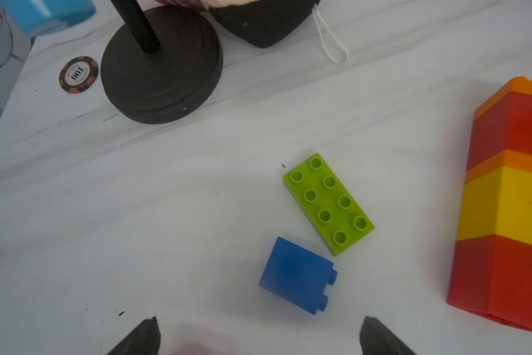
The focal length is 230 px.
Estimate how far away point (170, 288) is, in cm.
16.7
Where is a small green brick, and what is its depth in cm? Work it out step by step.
Pixel: (340, 221)
Edges: (300, 164), (355, 242)
Span in pixels = sqrt((355 - 300)^2 + (242 - 164)^2) = 95 px
True span: about 6.2 cm
Distance = focal length * true span / span in pixels = 230 * 6.2 / 95 = 15.0 cm
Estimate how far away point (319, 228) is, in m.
0.155
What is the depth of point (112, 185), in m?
0.194
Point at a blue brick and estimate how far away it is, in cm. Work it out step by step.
Pixel: (296, 276)
Edges: (268, 261), (324, 289)
Span in pixels = sqrt((324 - 268)^2 + (289 - 261)^2) = 63 px
True span: about 3.8 cm
Distance = focal length * true span / span in pixels = 230 * 3.8 / 63 = 13.9 cm
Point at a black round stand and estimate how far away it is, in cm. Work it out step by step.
Pixel: (159, 83)
Edges: (101, 64), (222, 64)
Span in pixels = 222 - 101 = 121 px
True span: about 11.0 cm
Distance = focal length * true span / span in pixels = 230 * 11.0 / 121 = 20.9 cm
